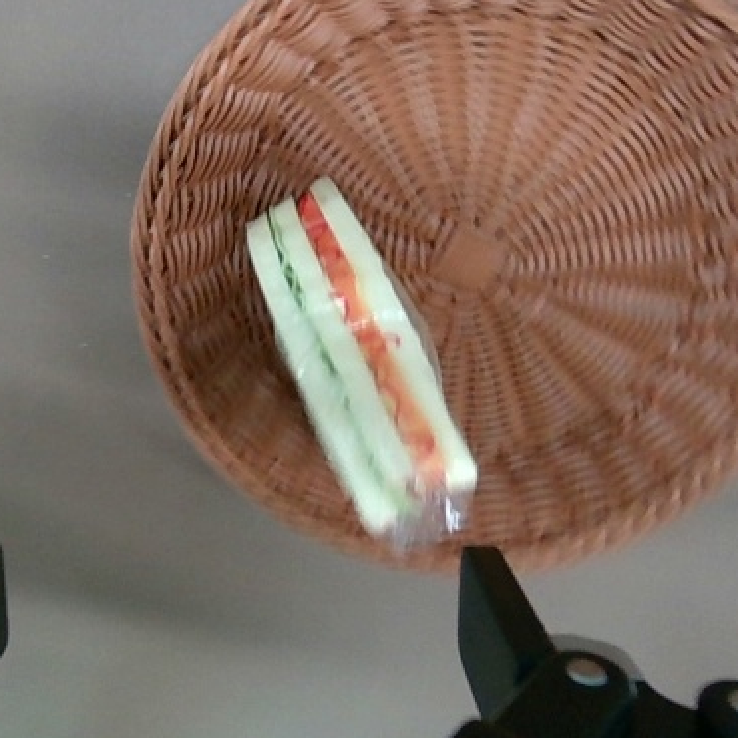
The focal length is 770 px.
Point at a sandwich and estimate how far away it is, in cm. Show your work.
Location: (361, 359)
Opposite edges: (289, 199), (438, 540)
Size in pixels = √((438 − 289)² + (540 − 199)²) = 372 px
True size ≈ 15.8 cm
Depth = focal length × true size ÷ size in pixels = 770 × 15.8 ÷ 372 = 32.7 cm
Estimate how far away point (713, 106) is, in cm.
31.7
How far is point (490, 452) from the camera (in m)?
0.391
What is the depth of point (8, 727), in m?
0.494
